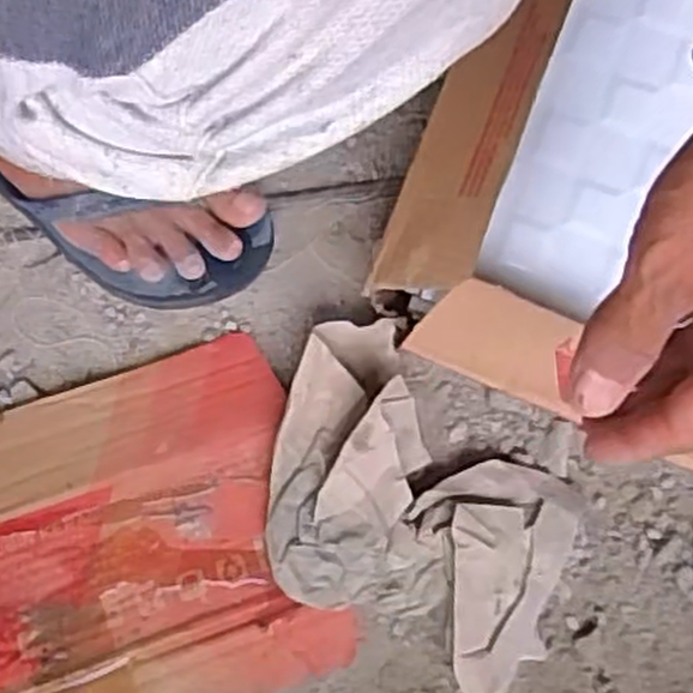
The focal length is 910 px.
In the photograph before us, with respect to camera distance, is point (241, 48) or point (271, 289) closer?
point (241, 48)

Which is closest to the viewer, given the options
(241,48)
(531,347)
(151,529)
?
(241,48)

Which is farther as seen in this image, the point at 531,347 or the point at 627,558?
the point at 627,558

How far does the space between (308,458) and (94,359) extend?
0.149 metres

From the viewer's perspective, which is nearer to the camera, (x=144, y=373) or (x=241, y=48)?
(x=241, y=48)

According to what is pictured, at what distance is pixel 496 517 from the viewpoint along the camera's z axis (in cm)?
55.4

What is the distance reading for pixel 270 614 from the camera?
550 mm

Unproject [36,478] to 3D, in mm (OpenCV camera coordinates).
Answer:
(-184, 79, 536)

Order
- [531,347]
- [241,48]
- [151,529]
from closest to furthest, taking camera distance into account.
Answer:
[241,48]
[531,347]
[151,529]

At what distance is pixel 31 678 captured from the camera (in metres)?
0.522

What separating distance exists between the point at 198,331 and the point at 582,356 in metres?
0.298

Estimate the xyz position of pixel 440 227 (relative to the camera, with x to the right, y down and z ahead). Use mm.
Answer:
(49, -64, 490)

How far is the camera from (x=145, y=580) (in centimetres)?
54.1

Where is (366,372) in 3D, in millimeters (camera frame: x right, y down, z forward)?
(11, 15, 572)

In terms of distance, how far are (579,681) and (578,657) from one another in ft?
0.043

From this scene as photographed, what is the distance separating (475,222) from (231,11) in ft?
1.032

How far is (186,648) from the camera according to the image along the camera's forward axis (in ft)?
1.783

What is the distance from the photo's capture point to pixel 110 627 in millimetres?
535

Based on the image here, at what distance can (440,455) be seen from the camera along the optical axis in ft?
1.917

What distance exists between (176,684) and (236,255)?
250 mm

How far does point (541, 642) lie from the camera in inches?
22.57

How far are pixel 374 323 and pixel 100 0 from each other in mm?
391

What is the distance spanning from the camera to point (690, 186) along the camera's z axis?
291 millimetres
